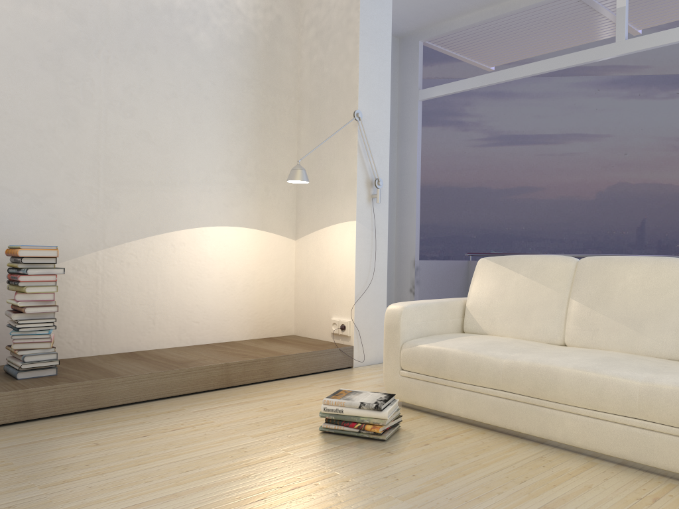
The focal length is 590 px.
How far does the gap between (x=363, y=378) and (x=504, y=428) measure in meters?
1.34

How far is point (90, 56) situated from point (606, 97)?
9.08m

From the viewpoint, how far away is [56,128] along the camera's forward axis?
3576 mm

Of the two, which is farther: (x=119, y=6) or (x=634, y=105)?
(x=634, y=105)

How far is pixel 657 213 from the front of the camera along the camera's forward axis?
10.1 meters

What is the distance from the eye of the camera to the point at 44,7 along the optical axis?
139 inches

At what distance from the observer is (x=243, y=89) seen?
4.49m

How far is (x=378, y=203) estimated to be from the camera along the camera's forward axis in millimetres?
4423

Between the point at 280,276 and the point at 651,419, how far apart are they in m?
3.02

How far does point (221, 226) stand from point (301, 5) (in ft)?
6.50

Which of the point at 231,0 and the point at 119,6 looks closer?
the point at 119,6

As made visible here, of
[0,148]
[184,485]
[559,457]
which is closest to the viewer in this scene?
[184,485]

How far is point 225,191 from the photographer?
4389 mm

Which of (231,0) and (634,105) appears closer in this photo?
(231,0)

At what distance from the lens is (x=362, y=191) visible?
4373 mm

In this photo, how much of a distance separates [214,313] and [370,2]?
2.59 m

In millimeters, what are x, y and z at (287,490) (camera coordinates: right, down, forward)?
(-185, 839, 2093)

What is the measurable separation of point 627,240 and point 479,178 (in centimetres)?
274

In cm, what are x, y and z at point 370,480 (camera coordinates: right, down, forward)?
(12, 84, 219)

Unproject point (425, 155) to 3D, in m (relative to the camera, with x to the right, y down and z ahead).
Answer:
(1.54, -1.78, 10.58)

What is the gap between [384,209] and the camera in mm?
4543

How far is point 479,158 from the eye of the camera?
10.5m

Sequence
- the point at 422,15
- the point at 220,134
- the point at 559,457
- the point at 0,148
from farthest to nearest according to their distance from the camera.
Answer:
1. the point at 422,15
2. the point at 220,134
3. the point at 0,148
4. the point at 559,457
